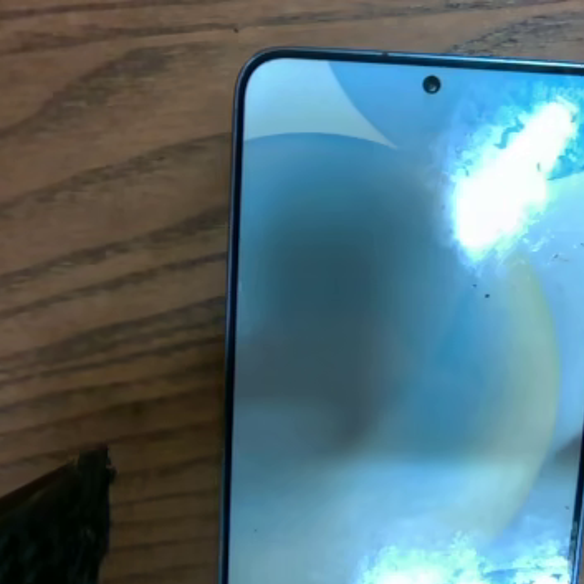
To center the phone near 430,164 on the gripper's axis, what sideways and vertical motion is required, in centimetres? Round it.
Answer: right by 1 / up by 5
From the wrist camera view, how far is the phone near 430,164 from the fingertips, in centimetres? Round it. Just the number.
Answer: 6
